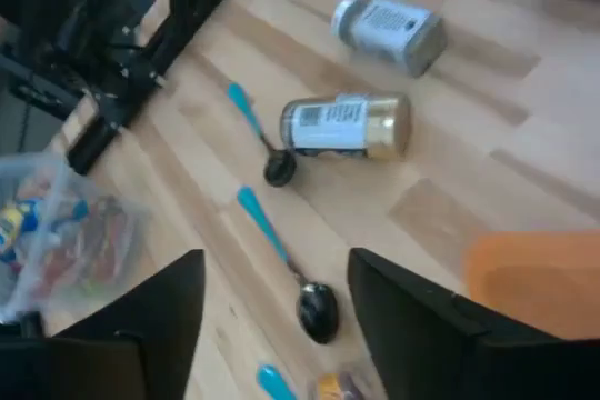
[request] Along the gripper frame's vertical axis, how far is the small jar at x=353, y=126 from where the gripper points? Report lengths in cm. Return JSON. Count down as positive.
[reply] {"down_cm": -1.2}
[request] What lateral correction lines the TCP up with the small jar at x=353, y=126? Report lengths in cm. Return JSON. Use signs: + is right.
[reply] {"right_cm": 7.9}
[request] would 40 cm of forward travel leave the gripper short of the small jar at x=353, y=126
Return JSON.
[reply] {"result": false}
